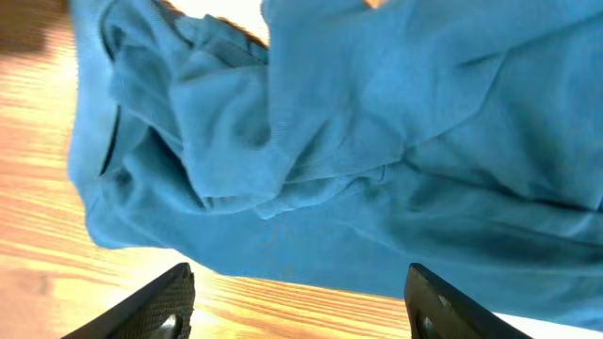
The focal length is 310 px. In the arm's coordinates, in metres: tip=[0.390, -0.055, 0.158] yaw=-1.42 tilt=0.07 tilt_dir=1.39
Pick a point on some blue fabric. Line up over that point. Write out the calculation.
Blue fabric: at (349, 159)
Going straight down, the gripper lands at: (313, 147)
Error right in the image ≈ 0.025 m
Error up in the image ≈ -0.012 m
Image right, in the arm's axes = (cos(yaw), sin(yaw)) = (cos(-1.42), sin(-1.42)) = (0.150, -0.989)
Image up, in the arm's axes = (-sin(yaw), cos(yaw)) = (0.989, 0.150)
Move = error right · image right + error up · image up = 0.025 · (0.150, -0.989) + (-0.012) · (0.989, 0.150) = (-0.008, -0.027) m
New position = tip + move = (0.390, -0.055) + (-0.008, -0.027) = (0.382, -0.082) m
Length of the move = √((-0.008)² + (-0.027)²) = 0.028 m
Already lined up (within 0.02 m)? 0.028 ≥ 0.02, so no
